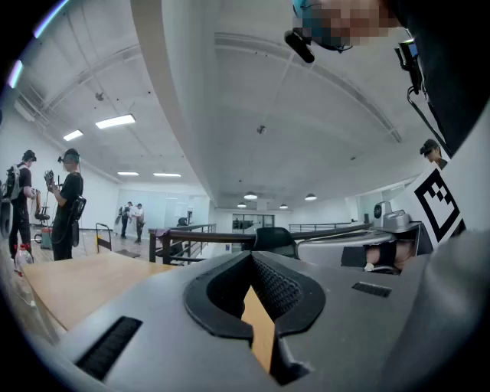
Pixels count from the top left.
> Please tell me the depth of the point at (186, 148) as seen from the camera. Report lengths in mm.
1568
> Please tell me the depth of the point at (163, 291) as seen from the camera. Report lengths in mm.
43
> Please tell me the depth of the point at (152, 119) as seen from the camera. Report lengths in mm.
2000
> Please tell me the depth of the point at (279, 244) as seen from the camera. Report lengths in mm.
772
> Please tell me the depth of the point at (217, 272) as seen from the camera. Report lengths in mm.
67
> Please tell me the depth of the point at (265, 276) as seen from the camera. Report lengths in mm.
79
